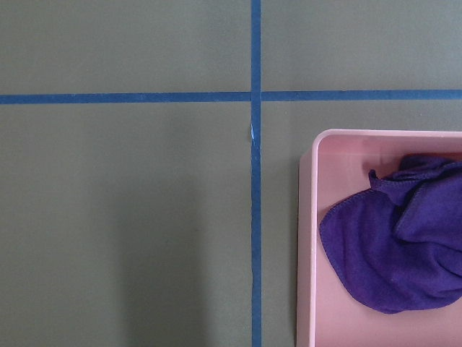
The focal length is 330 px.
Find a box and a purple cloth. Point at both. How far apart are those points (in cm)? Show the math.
Box: at (333, 319), depth ~ 34.4 cm
Purple cloth: at (392, 238), depth ~ 32.8 cm
Gap across the image ~ 10.2 cm
Depth gap = 34.4 - 32.8 = 1.6 cm
Total distance = sqrt(gap across the image**2 + depth gap**2) = sqrt(10.2**2 + 1.6**2) = 10.3 cm
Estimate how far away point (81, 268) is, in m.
0.353
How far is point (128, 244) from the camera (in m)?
0.352
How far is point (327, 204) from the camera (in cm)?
34.3
